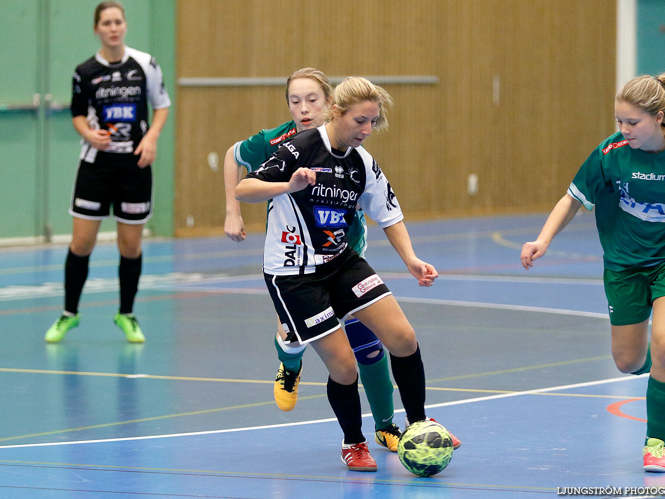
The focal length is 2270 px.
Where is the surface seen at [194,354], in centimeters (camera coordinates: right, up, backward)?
(-83, -63, -1366)

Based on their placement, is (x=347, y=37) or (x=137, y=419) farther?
(x=347, y=37)

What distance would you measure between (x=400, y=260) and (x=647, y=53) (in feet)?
65.3

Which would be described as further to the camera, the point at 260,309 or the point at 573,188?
the point at 260,309

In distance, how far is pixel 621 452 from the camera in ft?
29.0

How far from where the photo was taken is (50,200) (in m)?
26.6

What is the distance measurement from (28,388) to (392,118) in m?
22.1

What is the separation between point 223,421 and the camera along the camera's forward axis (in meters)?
10.1

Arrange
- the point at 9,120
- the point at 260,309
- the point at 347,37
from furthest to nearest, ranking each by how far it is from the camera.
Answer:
1. the point at 347,37
2. the point at 9,120
3. the point at 260,309

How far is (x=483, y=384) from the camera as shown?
1176 centimetres

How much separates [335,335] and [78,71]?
21.7ft

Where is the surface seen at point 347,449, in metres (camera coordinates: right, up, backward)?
(0.06, -0.75, -8.55)

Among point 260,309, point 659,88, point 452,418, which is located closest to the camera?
point 659,88

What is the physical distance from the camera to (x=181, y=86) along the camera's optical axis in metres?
28.6

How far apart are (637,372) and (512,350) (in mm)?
4473

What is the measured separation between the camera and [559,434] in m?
9.46

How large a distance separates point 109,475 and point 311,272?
1.08 metres

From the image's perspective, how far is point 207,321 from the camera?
53.1 feet

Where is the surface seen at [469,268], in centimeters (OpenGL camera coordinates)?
(136, -19, -2266)

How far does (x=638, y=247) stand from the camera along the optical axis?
891 centimetres

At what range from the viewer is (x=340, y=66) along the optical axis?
1261 inches

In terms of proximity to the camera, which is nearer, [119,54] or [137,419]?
[137,419]

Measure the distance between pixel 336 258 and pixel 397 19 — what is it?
2511cm
